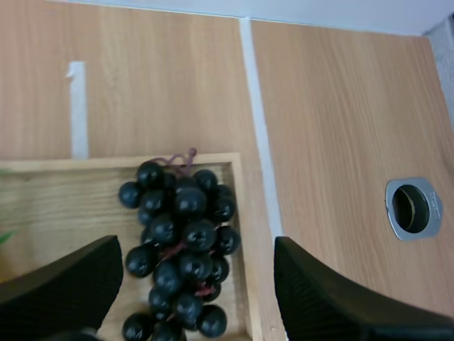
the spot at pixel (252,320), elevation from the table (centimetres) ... 2.4
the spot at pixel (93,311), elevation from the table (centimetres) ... 13.5
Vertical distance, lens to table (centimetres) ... 24.4
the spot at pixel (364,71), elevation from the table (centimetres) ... 0.0
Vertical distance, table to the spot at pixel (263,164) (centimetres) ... 0.0
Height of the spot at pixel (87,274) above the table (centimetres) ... 14.0
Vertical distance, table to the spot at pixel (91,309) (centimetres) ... 13.6
